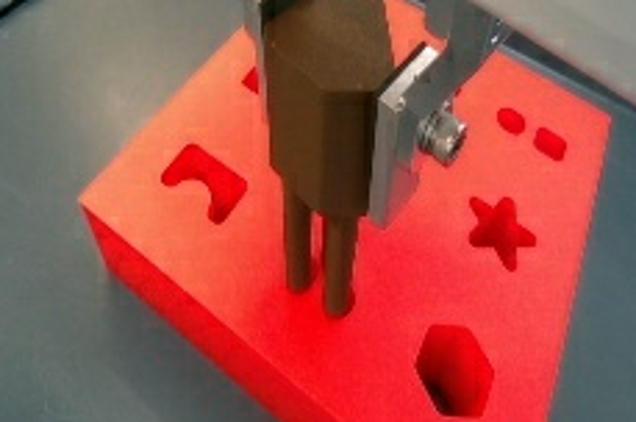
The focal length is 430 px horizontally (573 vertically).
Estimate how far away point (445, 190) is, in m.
0.237
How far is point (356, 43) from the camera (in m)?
0.125
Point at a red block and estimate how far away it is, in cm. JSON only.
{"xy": [417, 420], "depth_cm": 17.9}
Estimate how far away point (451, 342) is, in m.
0.207
